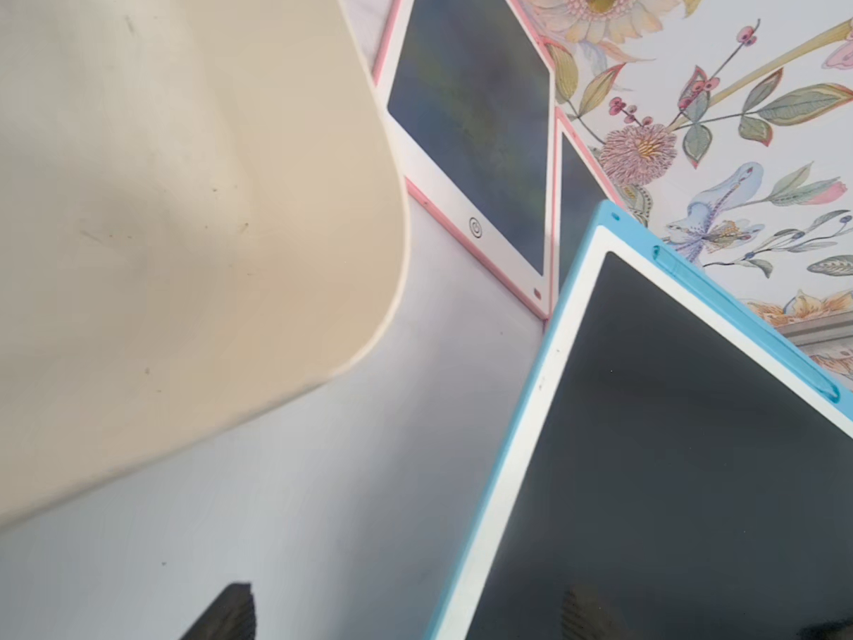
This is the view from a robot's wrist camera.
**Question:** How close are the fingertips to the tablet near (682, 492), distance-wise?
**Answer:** 0.142 m

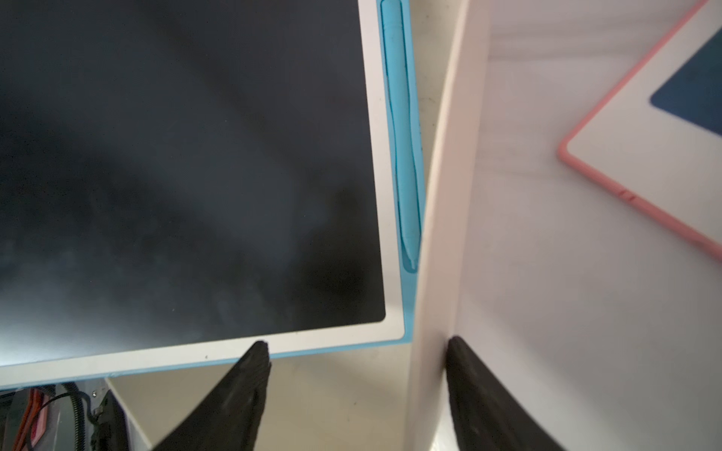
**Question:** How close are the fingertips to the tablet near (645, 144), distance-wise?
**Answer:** 0.133 m

